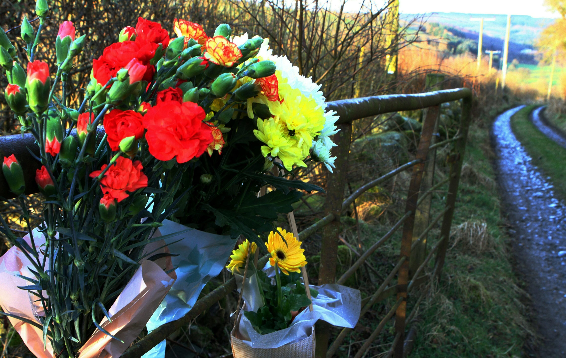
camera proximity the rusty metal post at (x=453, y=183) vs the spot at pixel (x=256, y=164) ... The spot at pixel (x=256, y=164)
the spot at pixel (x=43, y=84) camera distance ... 99 centimetres
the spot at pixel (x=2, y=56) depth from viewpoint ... 102 centimetres
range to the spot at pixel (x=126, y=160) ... 102 centimetres
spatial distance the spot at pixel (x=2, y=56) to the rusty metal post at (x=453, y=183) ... 270 centimetres
